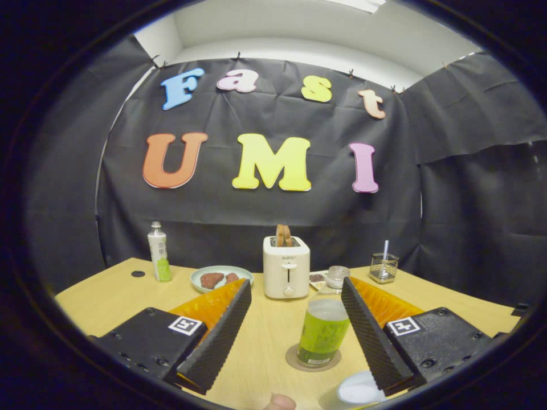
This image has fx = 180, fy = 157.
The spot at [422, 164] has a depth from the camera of 84 cm.
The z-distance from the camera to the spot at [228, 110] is 75 cm.
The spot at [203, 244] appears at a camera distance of 67 cm.
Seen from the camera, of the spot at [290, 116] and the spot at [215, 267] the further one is the spot at [290, 116].
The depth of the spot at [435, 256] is 69 cm.
